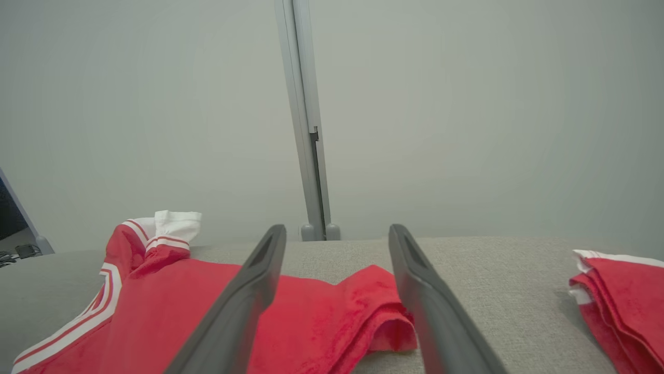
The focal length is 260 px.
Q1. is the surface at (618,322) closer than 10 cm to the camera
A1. Nope.

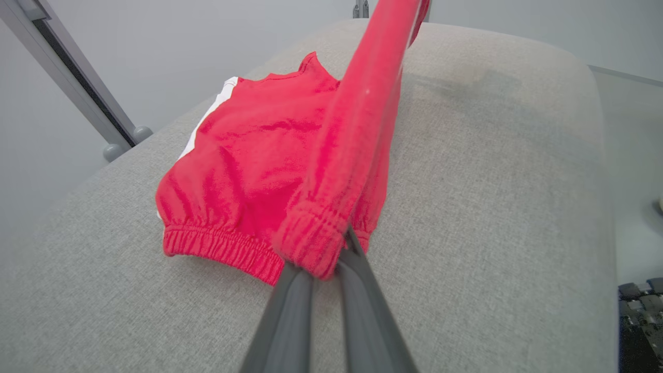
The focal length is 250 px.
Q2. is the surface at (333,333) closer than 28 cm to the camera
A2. Yep.

